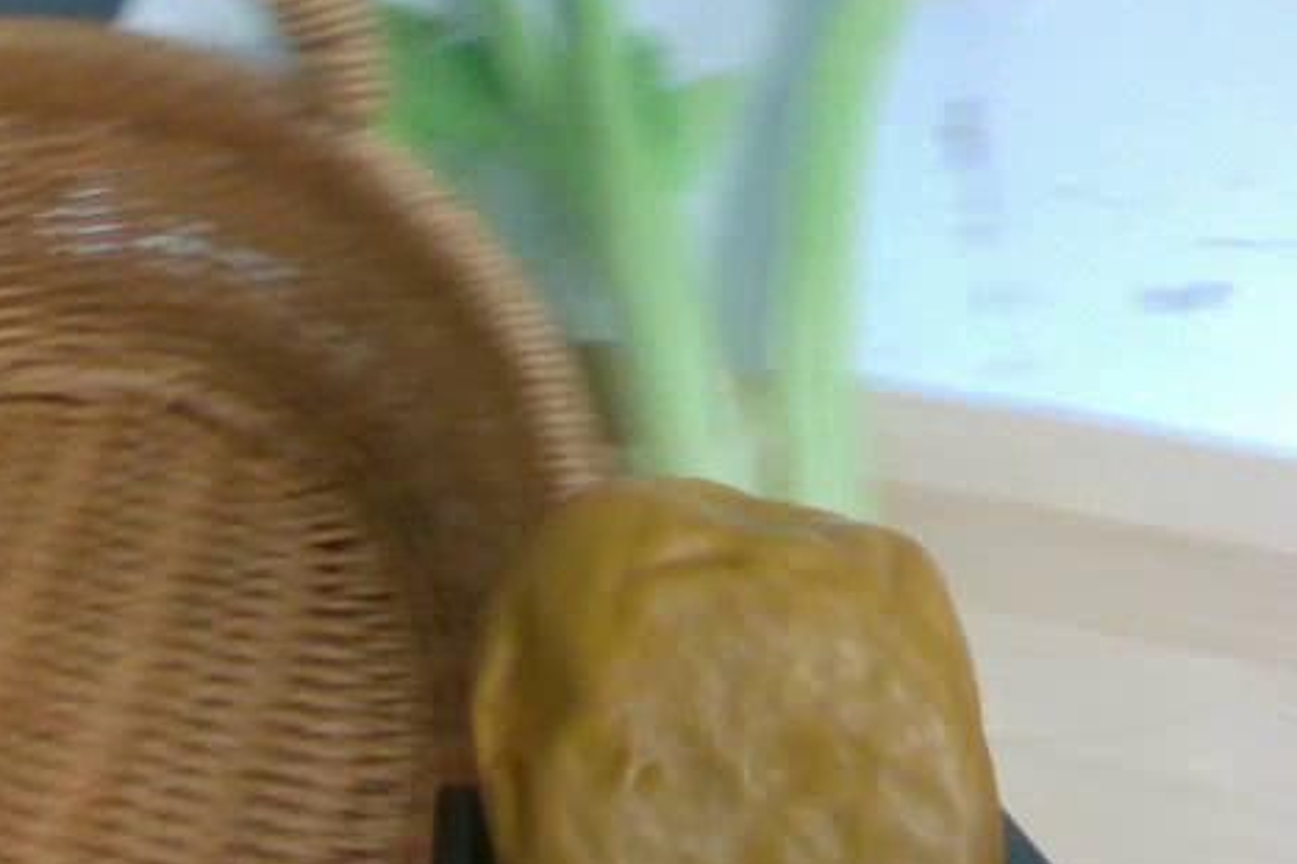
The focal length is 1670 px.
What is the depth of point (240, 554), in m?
0.36
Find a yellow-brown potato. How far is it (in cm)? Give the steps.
Position in the image: (740, 776)
Opposite edges: (487, 807), (998, 807)
Apparent size = 998 - 487 = 511 px
Real size ≈ 4.6 cm
Depth = focal length × real size / apparent size = 1670 × 4.6 / 511 = 15.0 cm
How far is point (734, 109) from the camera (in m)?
0.38
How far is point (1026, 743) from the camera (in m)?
0.33
